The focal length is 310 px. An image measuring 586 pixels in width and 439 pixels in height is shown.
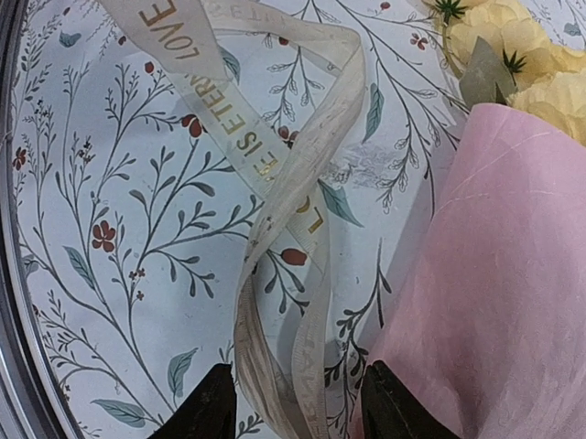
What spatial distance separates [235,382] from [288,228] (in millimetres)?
76

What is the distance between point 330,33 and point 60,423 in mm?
280

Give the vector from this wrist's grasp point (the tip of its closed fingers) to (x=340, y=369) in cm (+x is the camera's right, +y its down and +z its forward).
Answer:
(1.9, 1.7, 3.6)

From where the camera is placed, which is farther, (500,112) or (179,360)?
(179,360)

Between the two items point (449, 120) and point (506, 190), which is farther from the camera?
point (449, 120)

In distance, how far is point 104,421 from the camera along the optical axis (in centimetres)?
12.3

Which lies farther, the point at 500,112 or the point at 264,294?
the point at 264,294

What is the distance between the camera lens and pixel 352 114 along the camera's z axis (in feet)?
0.474

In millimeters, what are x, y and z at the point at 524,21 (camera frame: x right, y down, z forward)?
(114, -97, 104)

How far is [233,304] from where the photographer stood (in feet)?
0.438

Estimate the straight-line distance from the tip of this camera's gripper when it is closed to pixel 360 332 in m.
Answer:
0.048

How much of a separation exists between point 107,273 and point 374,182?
138mm

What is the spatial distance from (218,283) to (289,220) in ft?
0.140

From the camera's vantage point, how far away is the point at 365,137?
145 millimetres

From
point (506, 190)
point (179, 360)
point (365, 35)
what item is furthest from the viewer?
point (365, 35)

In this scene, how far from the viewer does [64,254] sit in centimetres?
13.5

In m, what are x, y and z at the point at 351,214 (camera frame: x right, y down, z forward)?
(0.026, -0.001, 0.139)

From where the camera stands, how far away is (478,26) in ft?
0.389

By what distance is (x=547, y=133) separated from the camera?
0.256ft

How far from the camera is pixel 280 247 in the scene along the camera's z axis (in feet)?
0.449

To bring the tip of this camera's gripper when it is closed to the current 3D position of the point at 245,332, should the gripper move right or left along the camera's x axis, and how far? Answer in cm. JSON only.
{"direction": "left", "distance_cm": 2.3}

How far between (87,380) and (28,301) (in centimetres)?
5.8

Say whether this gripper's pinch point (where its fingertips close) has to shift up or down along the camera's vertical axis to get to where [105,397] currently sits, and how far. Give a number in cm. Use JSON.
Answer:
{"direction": "down", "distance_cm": 4.3}

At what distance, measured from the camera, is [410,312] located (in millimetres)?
106

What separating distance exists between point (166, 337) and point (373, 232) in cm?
10.8

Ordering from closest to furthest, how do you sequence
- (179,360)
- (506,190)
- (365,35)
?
(506,190) < (179,360) < (365,35)

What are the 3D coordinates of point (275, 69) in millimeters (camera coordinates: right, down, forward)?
(-10, -77, 150)
